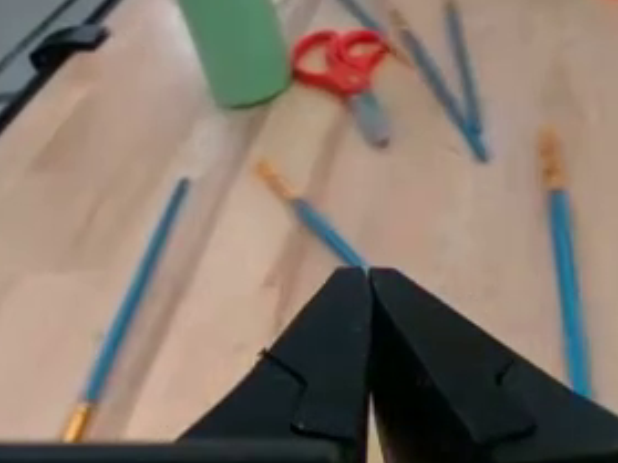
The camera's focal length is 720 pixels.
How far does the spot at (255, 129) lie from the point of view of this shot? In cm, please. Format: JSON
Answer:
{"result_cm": 38.5}
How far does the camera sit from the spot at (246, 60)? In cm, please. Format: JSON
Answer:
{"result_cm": 38.6}
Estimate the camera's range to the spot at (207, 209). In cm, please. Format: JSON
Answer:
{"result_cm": 34.4}
